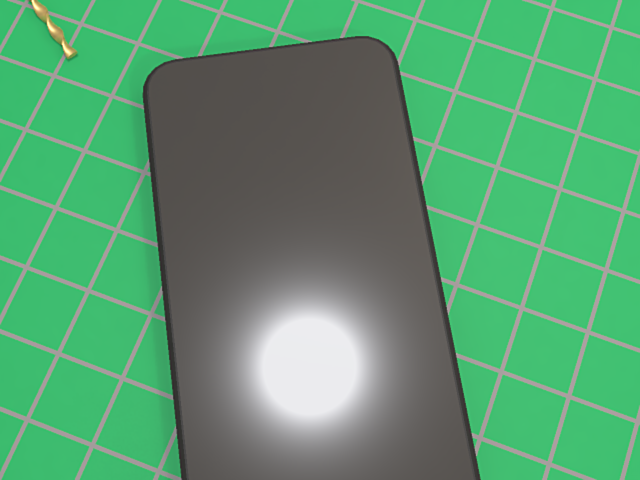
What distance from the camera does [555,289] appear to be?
260 millimetres

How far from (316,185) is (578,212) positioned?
73 millimetres

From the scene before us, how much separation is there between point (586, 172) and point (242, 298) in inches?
4.03

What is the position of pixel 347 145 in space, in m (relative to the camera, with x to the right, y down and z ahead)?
(0.007, -0.026, 0.264)

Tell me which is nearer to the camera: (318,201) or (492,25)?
(318,201)

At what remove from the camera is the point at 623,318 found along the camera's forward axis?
0.26 metres

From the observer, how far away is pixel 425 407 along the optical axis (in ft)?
0.79

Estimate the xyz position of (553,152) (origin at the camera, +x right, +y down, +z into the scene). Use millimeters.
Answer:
(66, -25, 273)

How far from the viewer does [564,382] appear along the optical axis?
0.25 metres

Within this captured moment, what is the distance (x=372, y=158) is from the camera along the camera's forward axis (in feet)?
0.86

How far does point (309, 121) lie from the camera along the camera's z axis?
266 mm

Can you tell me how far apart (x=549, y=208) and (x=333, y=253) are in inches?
2.46

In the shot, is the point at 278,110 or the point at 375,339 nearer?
the point at 375,339

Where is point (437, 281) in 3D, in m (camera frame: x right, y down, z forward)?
(0.031, 0.011, 0.252)

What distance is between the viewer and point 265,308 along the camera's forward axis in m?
0.25

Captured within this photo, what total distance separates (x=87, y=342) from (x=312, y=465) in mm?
68

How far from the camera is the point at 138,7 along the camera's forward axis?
287 millimetres

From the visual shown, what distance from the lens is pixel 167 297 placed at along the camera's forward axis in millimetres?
250

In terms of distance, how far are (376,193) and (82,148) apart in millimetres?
84

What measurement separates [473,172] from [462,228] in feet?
0.06
